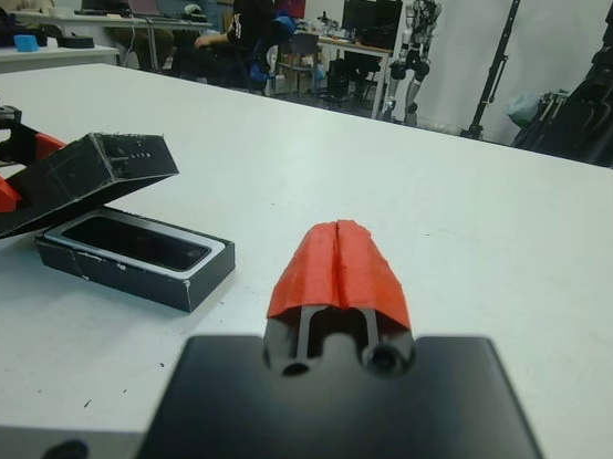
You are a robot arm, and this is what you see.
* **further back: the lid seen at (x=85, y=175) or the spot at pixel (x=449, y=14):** the spot at pixel (x=449, y=14)
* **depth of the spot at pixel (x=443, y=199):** 0.358 m
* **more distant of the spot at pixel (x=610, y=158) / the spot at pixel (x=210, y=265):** the spot at pixel (x=610, y=158)
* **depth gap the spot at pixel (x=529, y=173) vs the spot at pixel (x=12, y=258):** 0.246 m
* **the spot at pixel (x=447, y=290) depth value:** 0.225 m
